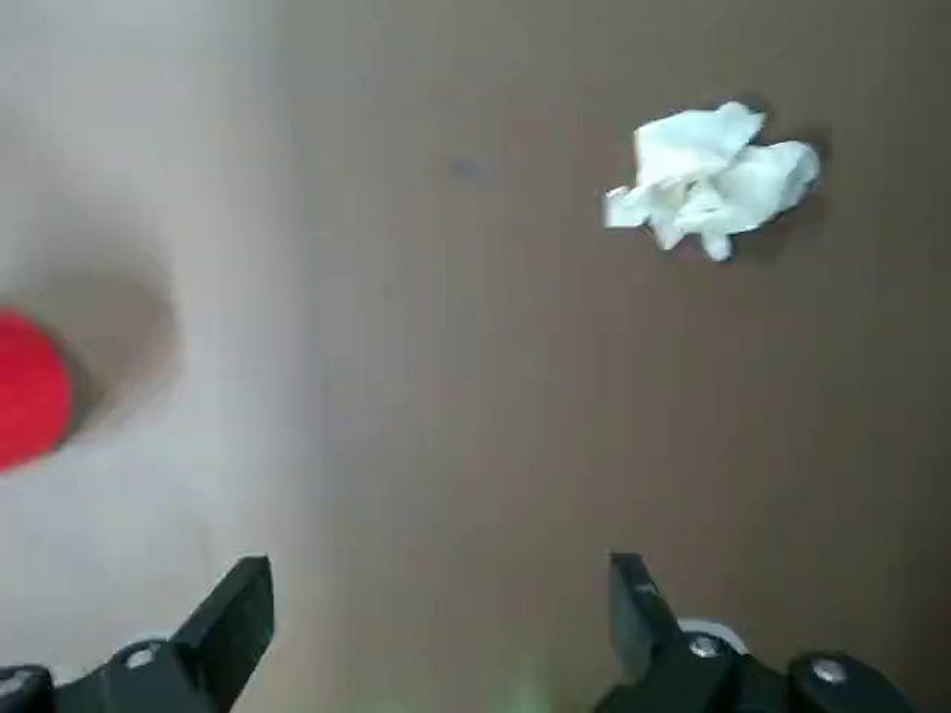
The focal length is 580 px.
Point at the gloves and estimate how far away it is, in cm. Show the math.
Pixel: (712, 178)
Opposite edges: (634, 146), (780, 213)
Size in pixels = sqrt((780 - 634)^2 + (213 - 146)^2) = 161 px
True size ≈ 16.5 cm
Depth = focal length * true size / size in pixels = 580 * 16.5 / 161 = 59.4 cm
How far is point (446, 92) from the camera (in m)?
0.580
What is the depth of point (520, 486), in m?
0.646
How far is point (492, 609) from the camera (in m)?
0.670
